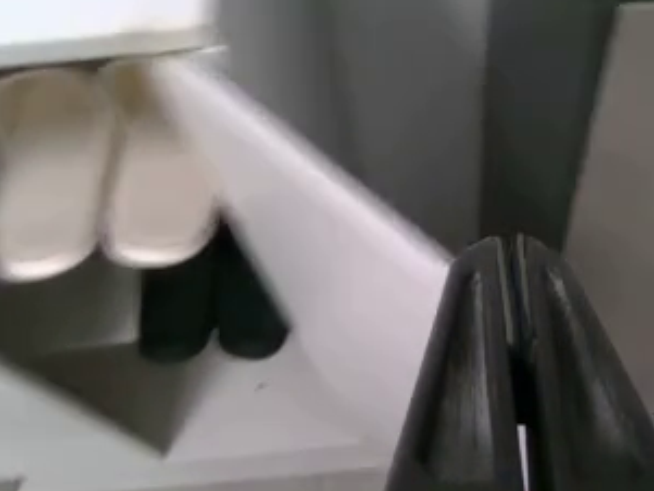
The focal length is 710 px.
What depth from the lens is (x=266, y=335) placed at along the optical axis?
72.7cm

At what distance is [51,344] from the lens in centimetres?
80.0

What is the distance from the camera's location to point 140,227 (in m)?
0.547

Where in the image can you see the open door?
[311, 216]

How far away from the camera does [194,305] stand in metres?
0.751

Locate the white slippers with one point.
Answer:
(83,159)

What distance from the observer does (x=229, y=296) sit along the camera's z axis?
744 millimetres

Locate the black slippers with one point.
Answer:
[192, 313]

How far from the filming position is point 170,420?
3.145 feet
